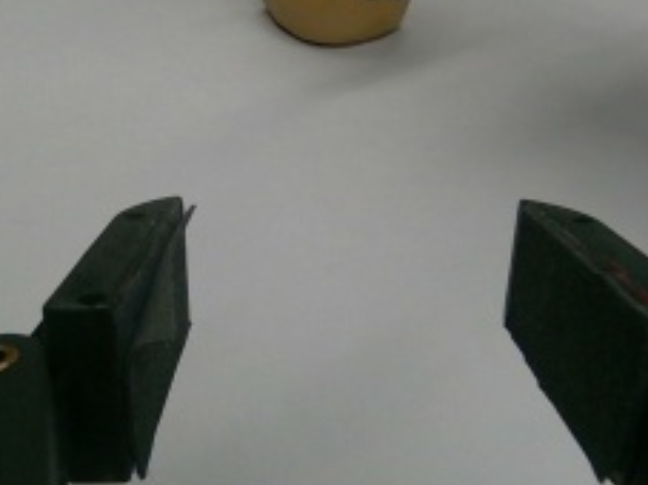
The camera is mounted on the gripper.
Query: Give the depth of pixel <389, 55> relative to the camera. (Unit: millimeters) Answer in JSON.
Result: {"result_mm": 339}
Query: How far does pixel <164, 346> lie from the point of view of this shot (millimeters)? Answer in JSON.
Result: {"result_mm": 86}
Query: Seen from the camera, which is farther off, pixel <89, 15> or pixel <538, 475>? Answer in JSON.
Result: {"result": "pixel <89, 15>"}
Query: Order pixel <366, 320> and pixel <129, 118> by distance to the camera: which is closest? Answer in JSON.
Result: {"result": "pixel <366, 320>"}
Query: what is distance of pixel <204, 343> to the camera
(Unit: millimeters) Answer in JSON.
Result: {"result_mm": 187}
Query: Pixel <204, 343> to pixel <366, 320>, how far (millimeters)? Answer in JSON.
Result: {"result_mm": 54}
